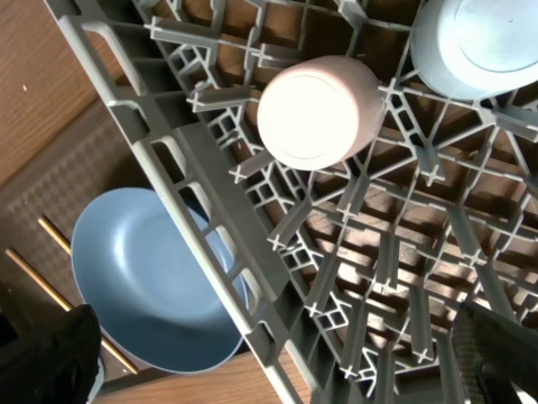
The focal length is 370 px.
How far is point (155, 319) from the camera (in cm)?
42.0
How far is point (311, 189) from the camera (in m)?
0.307
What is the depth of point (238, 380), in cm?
42.3
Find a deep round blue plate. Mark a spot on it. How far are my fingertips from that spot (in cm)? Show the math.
Where the fingertips would meet: at (266, 334), depth ≈ 9.5 cm
Deep round blue plate: at (142, 282), depth ≈ 41.8 cm
Ahead = object depth − fingertip depth = 41.8 − 9.5 = 32.3 cm
Right of the fingertips ≈ -14.4 cm
Down from the fingertips ≈ 5.9 cm
Distance = √(ahead² + right² + down²) = √(32.3² + (-14.4)² + 5.9²) = 35.9 cm
